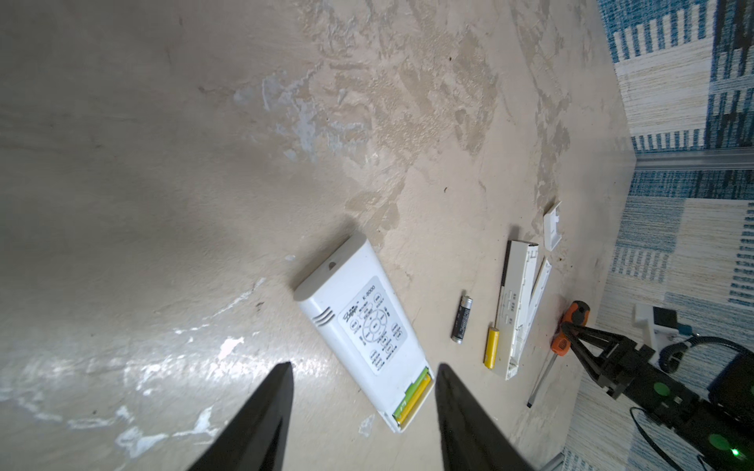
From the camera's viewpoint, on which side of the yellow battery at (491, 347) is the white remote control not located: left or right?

right

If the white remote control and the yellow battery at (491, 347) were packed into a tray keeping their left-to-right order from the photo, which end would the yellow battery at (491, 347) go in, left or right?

right

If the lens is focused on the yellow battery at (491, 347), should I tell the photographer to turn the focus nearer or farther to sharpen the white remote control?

nearer

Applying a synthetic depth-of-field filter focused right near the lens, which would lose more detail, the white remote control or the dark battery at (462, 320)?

the dark battery

